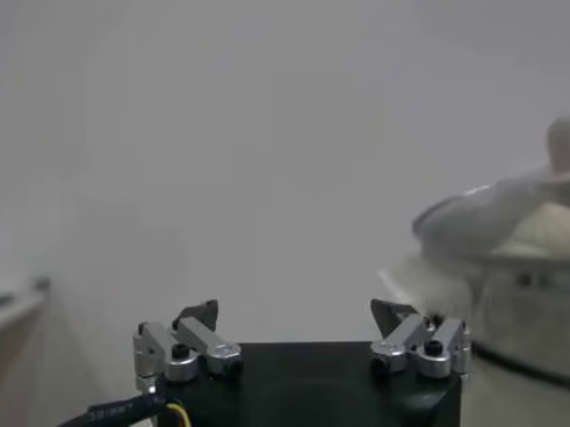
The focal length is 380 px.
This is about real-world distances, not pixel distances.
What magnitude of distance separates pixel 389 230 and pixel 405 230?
25mm

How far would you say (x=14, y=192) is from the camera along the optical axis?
0.564m

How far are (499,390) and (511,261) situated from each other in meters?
0.093

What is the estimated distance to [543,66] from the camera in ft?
1.841

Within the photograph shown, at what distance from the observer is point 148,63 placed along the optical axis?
1.805 ft

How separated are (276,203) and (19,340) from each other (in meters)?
0.463

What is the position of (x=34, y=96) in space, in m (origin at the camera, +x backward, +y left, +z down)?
(-0.550, 0.370, -0.172)

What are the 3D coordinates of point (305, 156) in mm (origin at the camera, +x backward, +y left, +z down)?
(-570, -31, -85)

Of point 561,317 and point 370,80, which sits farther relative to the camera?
point 370,80

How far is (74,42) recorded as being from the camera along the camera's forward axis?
1.784ft

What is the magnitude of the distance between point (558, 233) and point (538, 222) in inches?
0.80

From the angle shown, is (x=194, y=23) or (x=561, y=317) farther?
(x=194, y=23)

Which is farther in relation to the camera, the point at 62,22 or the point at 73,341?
the point at 73,341

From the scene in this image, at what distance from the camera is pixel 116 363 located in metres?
0.597

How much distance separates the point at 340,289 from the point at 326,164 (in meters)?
0.195

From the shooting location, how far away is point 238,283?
0.590 metres

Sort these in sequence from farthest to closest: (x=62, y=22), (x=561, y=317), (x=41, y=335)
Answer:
(x=41, y=335), (x=62, y=22), (x=561, y=317)

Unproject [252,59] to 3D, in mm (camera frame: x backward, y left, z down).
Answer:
(-554, 48, -223)

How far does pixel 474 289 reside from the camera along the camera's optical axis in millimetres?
235

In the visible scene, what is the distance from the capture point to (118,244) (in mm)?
577

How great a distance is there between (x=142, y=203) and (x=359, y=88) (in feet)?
1.198

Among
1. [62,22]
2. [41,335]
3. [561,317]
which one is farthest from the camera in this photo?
[41,335]

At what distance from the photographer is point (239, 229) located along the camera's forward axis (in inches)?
22.86
